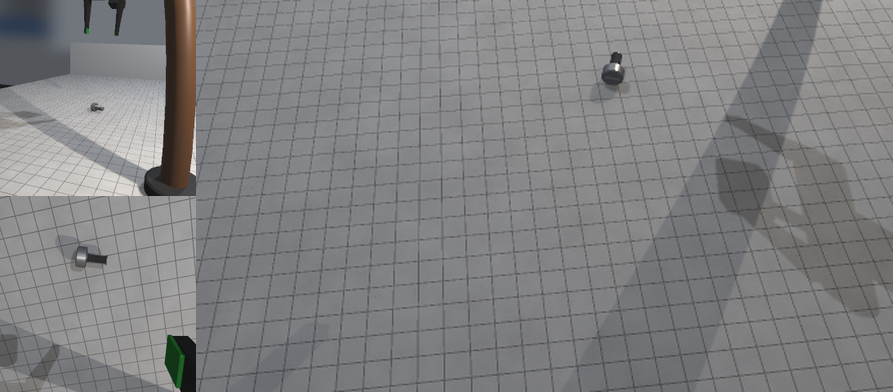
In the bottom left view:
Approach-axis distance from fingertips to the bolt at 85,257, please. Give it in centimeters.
The gripper's remaining advance to be level with the bolt at 85,257 is 23 cm.
